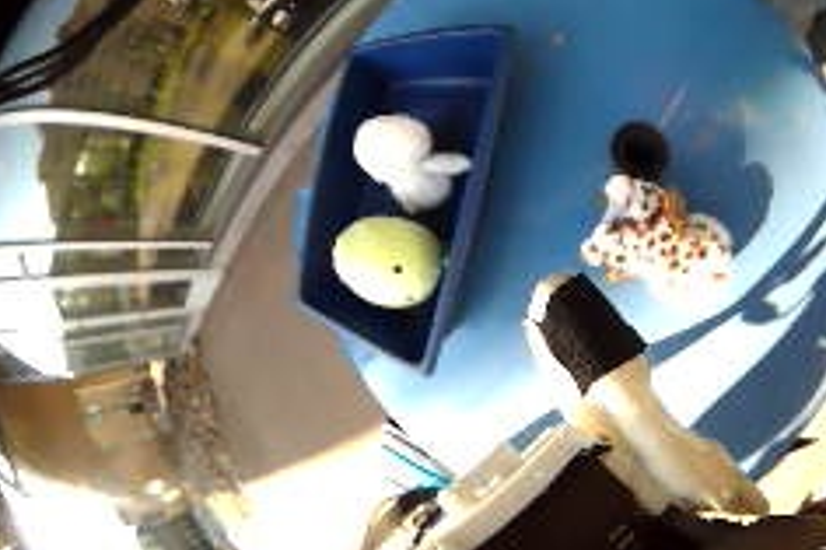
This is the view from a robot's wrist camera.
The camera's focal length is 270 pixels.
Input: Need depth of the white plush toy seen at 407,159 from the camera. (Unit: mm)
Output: 267 mm
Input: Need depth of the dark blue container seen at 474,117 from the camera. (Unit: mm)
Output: 324 mm
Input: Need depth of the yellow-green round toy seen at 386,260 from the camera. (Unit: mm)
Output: 279 mm
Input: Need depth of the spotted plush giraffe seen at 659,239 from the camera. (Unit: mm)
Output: 182 mm
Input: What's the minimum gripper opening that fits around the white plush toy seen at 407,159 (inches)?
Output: 3.1 in
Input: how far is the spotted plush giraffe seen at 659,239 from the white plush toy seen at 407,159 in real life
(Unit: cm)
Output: 25.1 cm
